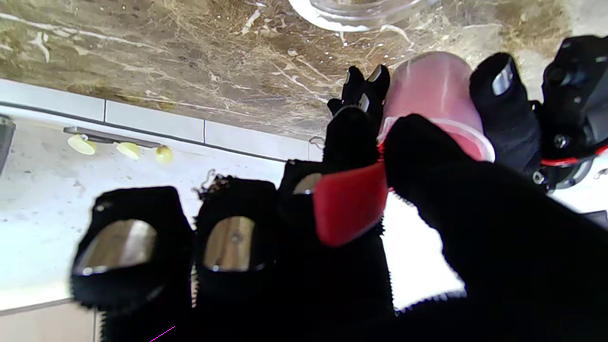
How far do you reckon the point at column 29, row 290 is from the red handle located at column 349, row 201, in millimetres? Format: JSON {"estimate_mm": 587}
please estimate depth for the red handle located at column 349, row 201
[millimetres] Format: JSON {"estimate_mm": 73}
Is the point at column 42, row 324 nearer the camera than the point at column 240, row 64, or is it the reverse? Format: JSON {"estimate": "point at column 240, row 64"}
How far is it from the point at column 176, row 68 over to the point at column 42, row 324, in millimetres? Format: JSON {"estimate_mm": 465}
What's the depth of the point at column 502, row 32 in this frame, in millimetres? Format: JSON {"estimate_mm": 291}
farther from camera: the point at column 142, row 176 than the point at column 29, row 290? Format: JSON {"estimate": true}
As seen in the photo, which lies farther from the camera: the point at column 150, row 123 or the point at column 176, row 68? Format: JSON {"estimate": "point at column 150, row 123"}
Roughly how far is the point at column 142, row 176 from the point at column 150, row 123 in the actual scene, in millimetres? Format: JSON {"estimate_mm": 130}
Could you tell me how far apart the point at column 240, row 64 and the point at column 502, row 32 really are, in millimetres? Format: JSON {"estimate_mm": 316}
